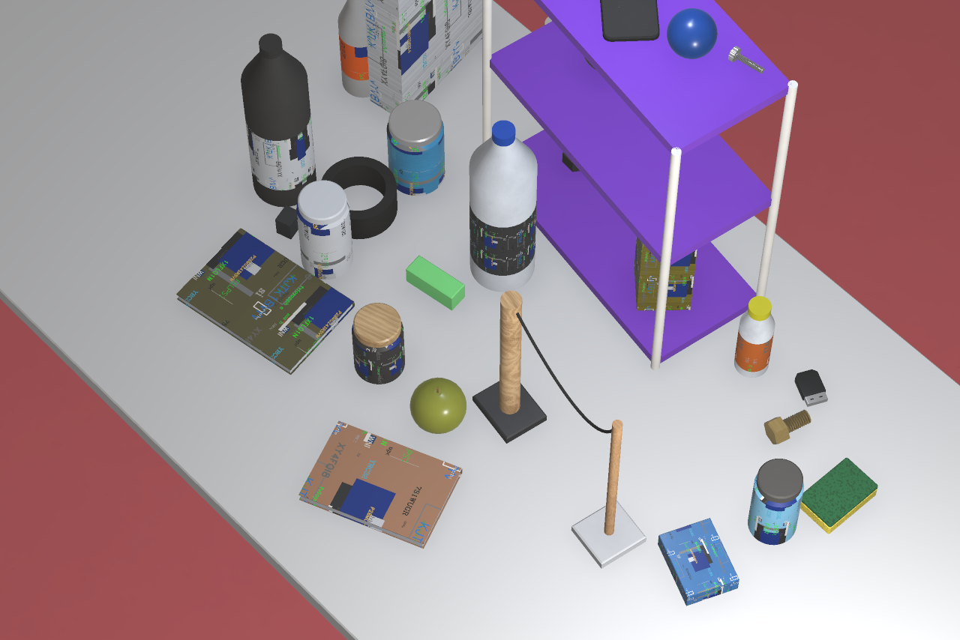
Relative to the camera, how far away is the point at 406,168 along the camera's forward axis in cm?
382.6

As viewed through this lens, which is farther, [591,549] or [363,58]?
[363,58]

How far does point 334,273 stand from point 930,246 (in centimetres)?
133.9

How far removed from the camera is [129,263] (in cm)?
382.5

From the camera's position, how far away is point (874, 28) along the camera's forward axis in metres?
4.980

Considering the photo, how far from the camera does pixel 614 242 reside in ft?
12.547

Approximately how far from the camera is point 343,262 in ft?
12.417

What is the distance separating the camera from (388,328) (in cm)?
364.3

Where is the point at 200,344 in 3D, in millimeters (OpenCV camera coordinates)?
(-373, 33, 3756)

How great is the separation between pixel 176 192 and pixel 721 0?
1.466 metres

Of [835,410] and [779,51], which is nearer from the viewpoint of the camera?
[835,410]

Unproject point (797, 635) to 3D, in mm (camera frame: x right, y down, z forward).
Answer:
(398, 395, 3525)

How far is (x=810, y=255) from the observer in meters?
4.723

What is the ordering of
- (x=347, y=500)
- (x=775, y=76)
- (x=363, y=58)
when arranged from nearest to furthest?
(x=775, y=76) → (x=347, y=500) → (x=363, y=58)

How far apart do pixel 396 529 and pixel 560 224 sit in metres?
0.518

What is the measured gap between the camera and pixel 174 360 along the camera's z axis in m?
3.742

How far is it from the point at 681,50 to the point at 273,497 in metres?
0.796
